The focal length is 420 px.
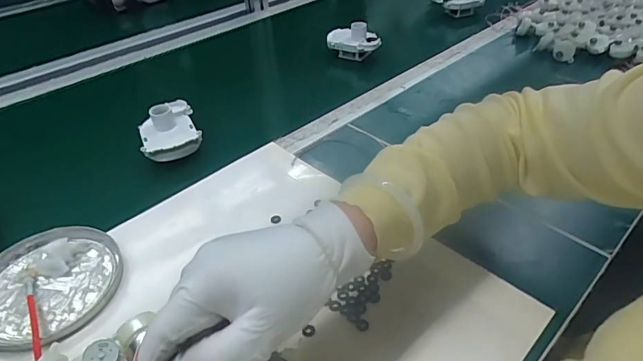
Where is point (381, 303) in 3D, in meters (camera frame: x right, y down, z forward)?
(0.053, 0.109, 0.366)

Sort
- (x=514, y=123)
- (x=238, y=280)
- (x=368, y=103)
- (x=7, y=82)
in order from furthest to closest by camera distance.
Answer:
1. (x=7, y=82)
2. (x=368, y=103)
3. (x=514, y=123)
4. (x=238, y=280)

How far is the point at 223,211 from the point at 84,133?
84.7cm

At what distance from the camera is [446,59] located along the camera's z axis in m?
0.728

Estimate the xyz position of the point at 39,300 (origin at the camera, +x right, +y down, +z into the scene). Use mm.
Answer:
(-256, 111, 388)

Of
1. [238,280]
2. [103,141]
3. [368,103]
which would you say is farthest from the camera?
[103,141]

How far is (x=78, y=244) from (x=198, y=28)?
1.916 ft

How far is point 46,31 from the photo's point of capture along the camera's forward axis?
102.1 cm

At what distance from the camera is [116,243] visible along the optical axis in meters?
0.430

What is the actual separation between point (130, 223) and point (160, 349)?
10.33 inches

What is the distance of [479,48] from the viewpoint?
0.752 metres

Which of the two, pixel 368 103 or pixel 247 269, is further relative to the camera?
pixel 368 103

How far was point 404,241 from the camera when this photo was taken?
0.947 ft

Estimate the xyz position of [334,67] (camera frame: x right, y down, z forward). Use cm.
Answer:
(2.3, -19.8, 75.0)

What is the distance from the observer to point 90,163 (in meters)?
1.179

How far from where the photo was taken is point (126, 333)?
33.1 cm

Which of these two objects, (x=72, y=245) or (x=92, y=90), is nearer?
(x=72, y=245)

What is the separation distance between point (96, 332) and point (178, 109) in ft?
1.023

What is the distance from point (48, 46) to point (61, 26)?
0.218 feet

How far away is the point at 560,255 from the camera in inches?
15.76

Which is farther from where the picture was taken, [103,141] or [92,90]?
[103,141]

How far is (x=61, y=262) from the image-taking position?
1.349ft

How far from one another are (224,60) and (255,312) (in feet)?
2.877
